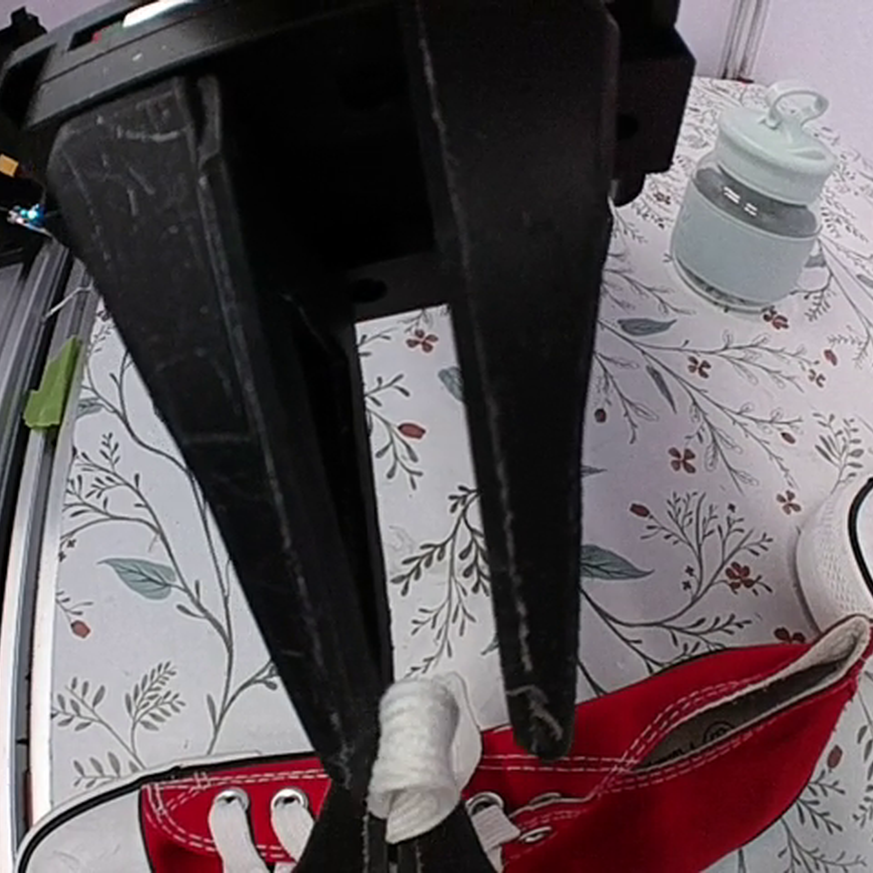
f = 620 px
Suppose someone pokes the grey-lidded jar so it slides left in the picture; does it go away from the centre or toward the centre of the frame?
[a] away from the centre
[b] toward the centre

b

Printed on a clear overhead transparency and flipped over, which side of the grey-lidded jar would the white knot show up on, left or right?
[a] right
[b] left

a

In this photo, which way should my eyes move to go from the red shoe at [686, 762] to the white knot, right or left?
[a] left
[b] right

a

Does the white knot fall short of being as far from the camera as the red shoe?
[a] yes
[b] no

a

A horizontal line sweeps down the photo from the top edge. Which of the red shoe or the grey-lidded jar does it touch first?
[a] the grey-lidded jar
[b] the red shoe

a

